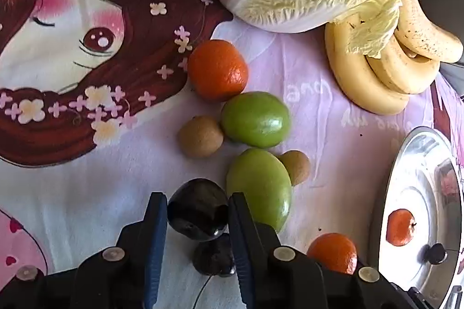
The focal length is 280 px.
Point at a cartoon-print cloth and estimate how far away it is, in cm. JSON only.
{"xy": [14, 33], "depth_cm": 15.3}
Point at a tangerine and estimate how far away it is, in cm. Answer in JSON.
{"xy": [217, 68], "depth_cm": 16.7}
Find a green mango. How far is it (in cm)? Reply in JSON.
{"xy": [256, 173], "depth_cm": 15.6}
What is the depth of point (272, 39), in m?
0.227
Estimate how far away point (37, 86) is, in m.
0.153
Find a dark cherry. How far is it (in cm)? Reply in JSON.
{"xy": [197, 208], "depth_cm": 11.8}
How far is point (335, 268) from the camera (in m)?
0.139
